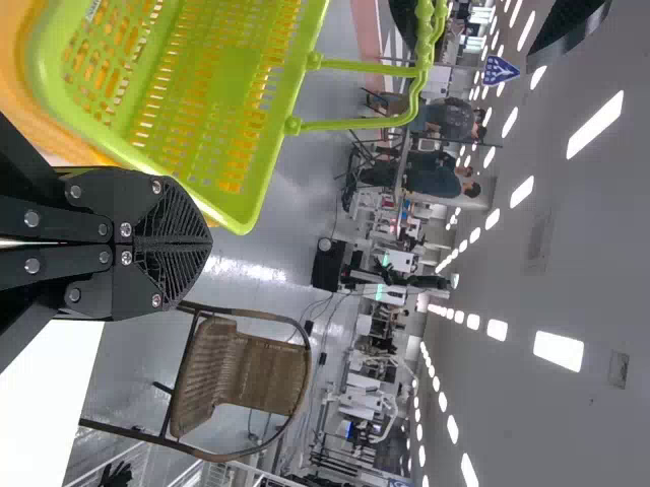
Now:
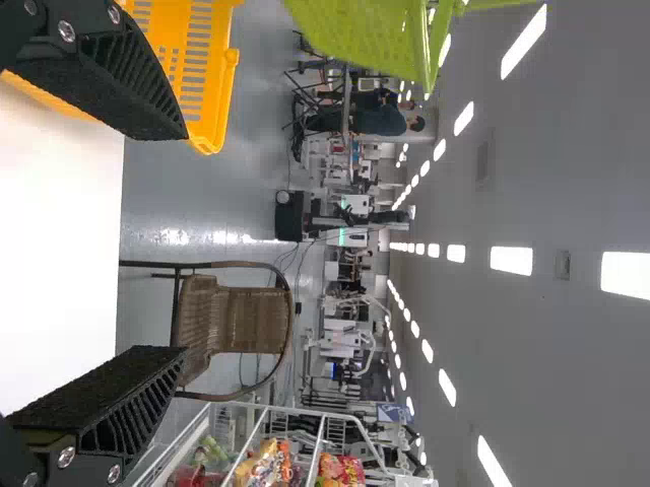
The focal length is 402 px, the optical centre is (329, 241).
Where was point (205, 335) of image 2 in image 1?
[214, 382]
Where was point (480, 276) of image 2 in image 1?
[522, 360]
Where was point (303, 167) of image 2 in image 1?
[350, 218]
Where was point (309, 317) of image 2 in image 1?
[333, 369]
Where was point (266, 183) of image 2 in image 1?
[310, 228]
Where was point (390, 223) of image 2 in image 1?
[430, 289]
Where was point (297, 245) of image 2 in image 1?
[331, 294]
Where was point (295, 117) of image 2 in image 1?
[349, 168]
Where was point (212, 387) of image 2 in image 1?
[217, 430]
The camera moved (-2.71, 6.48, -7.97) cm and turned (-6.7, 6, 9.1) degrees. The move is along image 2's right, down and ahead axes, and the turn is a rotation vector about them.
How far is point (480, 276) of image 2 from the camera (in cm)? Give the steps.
Match in image 1: (522, 360)
Lens distortion: small
Without the rotation = (522, 360) rotated by (6.7, -6, -9.1) degrees = (480, 280)
Parallax in y = 280 − 276 = 4 px, too small to triangulate
Depth by eye ≈ 541.5 cm
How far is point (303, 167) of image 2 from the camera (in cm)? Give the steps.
Match in image 1: (350, 218)
Lens distortion: small
Without the rotation = (350, 218) rotated by (6.7, -6, -9.1) degrees = (300, 171)
Parallax in y = 171 − 167 = 4 px, too small to triangulate
Depth by eye ≈ 606.8 cm
